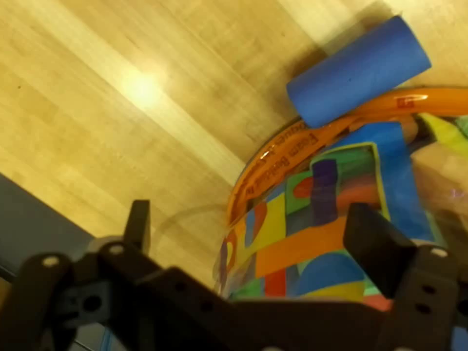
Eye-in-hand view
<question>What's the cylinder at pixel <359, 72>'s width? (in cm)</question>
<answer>Best guess: 3.5 cm.</answer>
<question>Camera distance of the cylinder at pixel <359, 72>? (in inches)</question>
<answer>Roughly 8.2 in.</answer>
